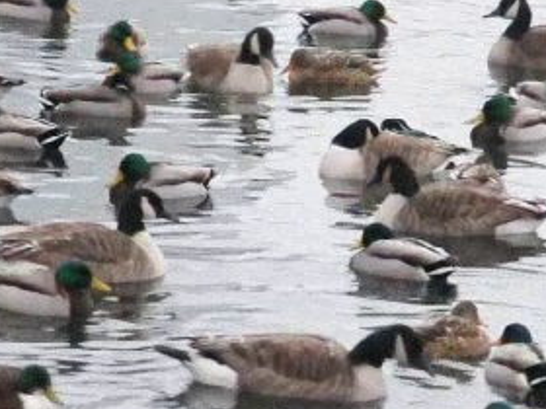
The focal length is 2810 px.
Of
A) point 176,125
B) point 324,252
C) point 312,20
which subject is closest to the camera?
point 324,252

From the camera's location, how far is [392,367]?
21645 millimetres

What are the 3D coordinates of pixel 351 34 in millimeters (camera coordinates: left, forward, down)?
(-1042, 37068, -2253)

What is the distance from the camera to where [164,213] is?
2703 cm

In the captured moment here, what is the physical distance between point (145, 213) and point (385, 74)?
9068 mm

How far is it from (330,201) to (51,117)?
15.9 feet

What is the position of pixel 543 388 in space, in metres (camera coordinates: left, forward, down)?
(-2.02, 20.95, 1.38)

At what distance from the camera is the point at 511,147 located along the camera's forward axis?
31.0 metres

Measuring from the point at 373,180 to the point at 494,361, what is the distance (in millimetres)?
6921

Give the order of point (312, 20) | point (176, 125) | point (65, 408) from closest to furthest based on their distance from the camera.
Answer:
point (65, 408)
point (176, 125)
point (312, 20)

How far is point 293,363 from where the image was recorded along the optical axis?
20.9 m

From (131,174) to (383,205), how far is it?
2.50m

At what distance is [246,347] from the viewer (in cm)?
2101

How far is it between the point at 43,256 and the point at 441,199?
14.6 ft

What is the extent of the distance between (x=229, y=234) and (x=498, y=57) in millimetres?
10495

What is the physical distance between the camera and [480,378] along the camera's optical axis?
21.7 meters

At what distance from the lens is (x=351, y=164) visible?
93.9 feet

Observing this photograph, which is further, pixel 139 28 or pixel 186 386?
pixel 139 28

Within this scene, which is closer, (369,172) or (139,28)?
(369,172)

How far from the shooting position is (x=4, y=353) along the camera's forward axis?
2181 cm

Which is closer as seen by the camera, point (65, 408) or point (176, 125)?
point (65, 408)

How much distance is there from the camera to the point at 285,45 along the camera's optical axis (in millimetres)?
36761

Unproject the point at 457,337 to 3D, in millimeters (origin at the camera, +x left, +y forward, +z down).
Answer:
(-1442, 21936, 1046)
